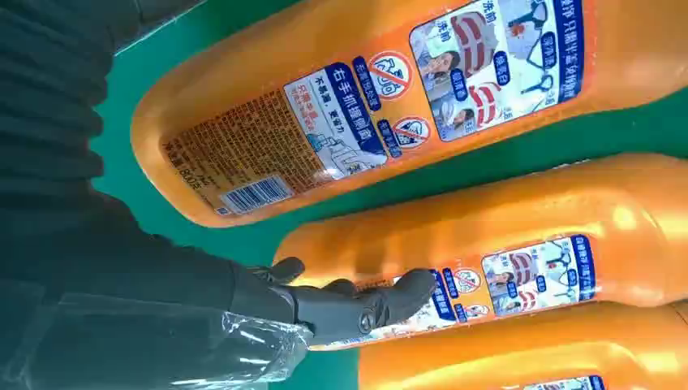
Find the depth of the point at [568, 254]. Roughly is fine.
About 177mm
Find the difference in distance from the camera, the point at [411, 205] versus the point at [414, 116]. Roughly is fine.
About 80mm
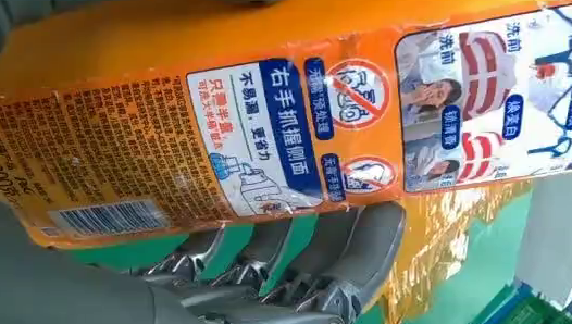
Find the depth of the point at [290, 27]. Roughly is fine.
About 110mm
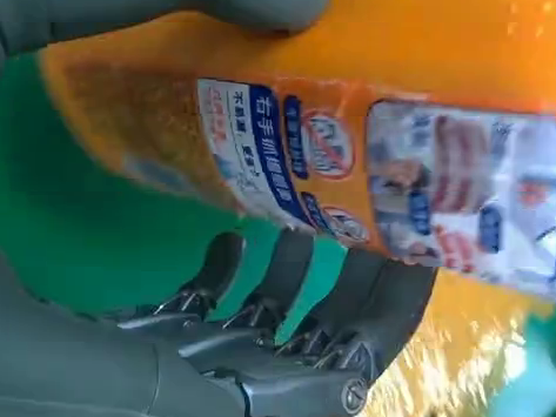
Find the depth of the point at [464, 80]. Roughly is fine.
About 87mm
